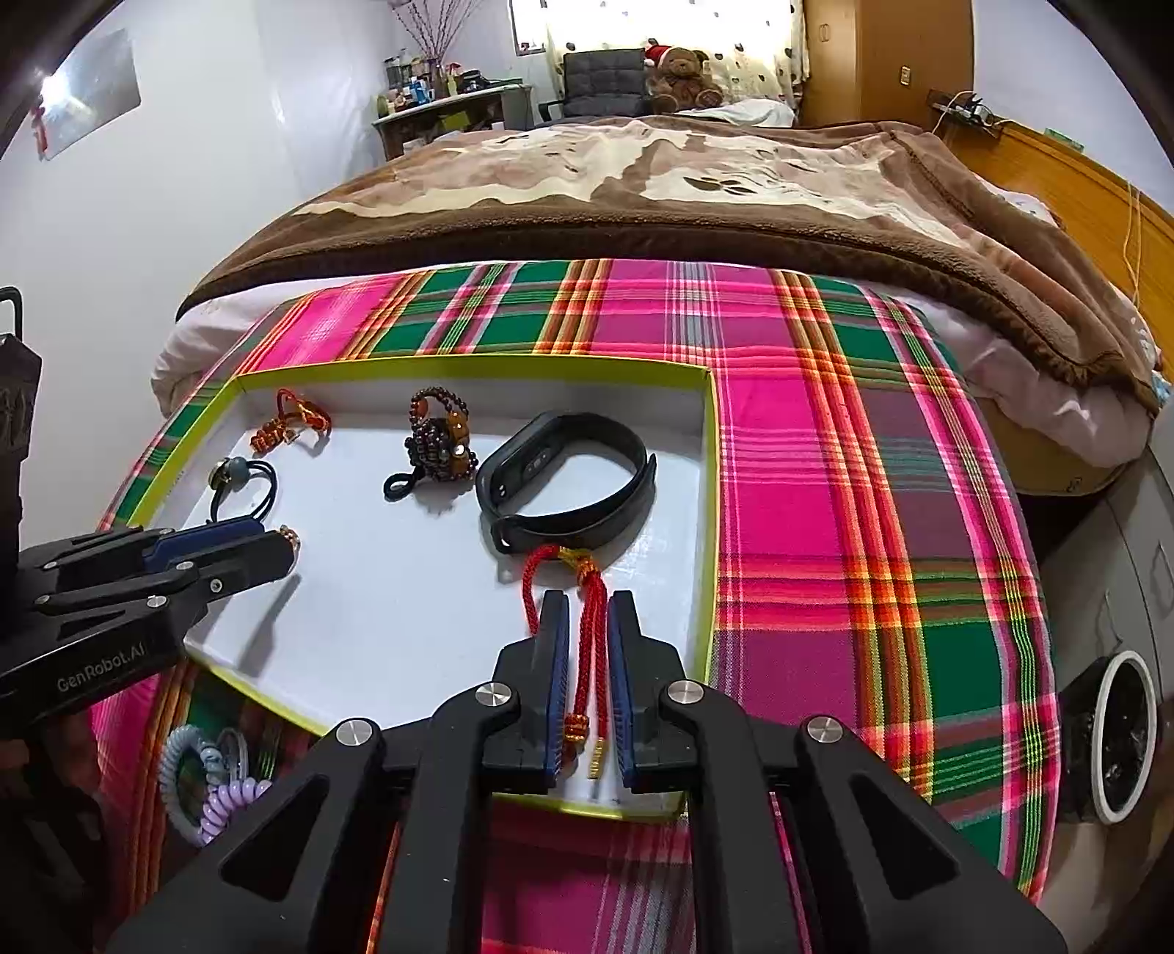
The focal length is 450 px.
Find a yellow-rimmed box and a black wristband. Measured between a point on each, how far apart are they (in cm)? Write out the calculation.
Yellow-rimmed box: at (397, 607), depth ≈ 14.7 cm
Black wristband: at (585, 528), depth ≈ 14.1 cm
Offset in the image plane ≈ 7.3 cm
Depth offset = 14.7 - 14.1 = 0.6 cm
Total distance = √(offset in the image plane² + depth offset²) = √(7.3² + 0.6²) = 7.3 cm
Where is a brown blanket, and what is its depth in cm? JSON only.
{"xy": [866, 200], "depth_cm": 63.6}
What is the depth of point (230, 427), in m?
0.216
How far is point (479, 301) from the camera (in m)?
0.276
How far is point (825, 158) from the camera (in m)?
0.842
